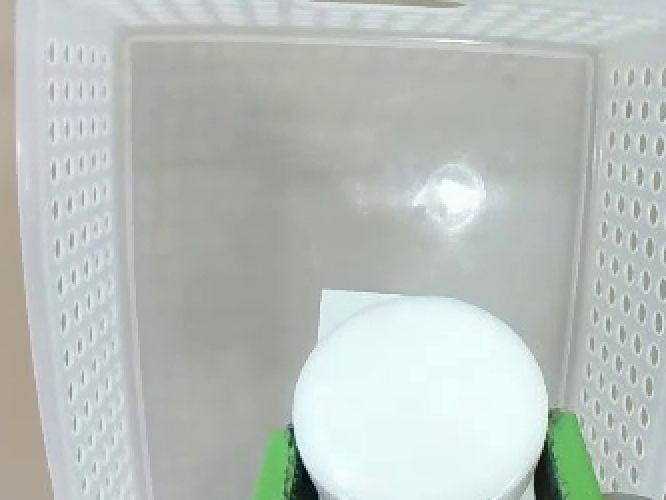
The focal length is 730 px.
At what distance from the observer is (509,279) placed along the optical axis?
11.30 inches

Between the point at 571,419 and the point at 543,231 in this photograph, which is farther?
the point at 543,231

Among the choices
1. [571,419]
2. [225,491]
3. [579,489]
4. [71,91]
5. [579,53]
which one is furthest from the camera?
[225,491]

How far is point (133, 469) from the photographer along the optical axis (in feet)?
0.957

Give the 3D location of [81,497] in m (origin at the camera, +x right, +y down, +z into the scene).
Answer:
(-0.088, 0.084, 0.230)

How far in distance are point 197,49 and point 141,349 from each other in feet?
0.395

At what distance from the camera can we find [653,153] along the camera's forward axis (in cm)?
23.5

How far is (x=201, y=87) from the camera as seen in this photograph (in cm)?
26.6

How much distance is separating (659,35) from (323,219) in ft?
0.464

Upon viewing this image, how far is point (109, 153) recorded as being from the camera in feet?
0.857

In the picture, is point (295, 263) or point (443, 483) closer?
point (443, 483)

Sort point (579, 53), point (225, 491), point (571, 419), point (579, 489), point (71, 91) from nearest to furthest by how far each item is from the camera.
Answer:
point (579, 489) < point (571, 419) < point (71, 91) < point (579, 53) < point (225, 491)

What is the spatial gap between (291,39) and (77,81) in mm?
81

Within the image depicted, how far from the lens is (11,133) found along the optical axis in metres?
0.267

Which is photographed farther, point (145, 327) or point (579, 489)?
point (145, 327)

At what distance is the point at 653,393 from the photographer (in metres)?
0.229

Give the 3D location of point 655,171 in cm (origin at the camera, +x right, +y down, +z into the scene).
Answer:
(11.1, -2.8, 23.3)

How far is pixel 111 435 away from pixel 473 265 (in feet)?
0.517

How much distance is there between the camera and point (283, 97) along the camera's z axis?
268 millimetres

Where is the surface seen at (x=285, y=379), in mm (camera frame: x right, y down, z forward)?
(-20, 52, 292)

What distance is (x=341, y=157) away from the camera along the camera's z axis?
10.79 inches

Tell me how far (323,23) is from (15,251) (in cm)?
15.1

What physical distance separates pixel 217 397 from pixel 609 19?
0.680 ft
